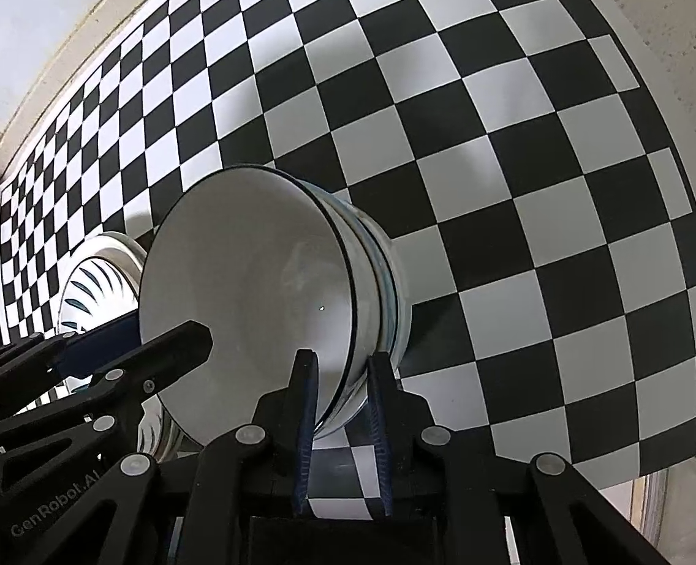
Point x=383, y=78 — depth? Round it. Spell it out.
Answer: twenty-two centimetres
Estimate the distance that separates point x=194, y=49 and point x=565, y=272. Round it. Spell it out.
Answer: thirty-six centimetres
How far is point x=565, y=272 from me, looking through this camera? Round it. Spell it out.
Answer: nineteen centimetres
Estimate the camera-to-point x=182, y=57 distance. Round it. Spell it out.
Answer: thirty centimetres
